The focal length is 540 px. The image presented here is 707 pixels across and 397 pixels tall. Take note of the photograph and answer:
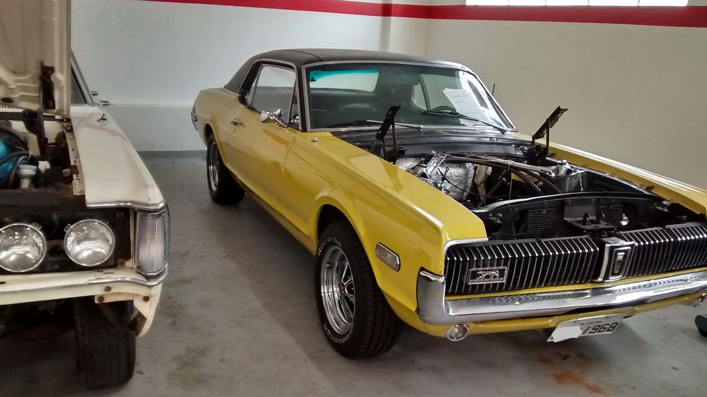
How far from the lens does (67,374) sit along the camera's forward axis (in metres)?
2.35

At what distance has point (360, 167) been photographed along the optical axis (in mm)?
2594

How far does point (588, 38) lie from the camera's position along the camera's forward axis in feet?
17.3

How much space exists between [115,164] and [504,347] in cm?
213

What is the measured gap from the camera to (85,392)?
2.26 metres

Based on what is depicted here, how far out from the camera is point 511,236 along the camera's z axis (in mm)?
2391

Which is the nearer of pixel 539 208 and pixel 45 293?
pixel 45 293

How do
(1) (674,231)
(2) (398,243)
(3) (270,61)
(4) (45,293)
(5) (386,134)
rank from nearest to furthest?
1. (4) (45,293)
2. (2) (398,243)
3. (1) (674,231)
4. (5) (386,134)
5. (3) (270,61)

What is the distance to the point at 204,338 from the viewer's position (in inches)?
109

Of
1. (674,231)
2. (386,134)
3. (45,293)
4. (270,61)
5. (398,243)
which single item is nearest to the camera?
(45,293)

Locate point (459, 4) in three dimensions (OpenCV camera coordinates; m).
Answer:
(1.36, -2.49, 6.95)

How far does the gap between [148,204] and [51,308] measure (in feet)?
2.04

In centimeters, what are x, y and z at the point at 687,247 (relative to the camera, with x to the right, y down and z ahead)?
(159, 23, 258)

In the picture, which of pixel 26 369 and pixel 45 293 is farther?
pixel 26 369

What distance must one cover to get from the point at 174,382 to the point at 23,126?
61.7 inches

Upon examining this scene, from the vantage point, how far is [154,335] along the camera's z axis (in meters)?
2.75

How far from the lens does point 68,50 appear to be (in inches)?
83.3

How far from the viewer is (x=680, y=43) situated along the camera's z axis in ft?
14.9

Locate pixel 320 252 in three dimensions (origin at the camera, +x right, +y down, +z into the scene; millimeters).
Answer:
(-168, 276, 2785)

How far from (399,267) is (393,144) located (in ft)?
2.78

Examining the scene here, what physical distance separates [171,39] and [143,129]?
1119mm

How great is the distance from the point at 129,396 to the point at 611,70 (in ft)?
15.9
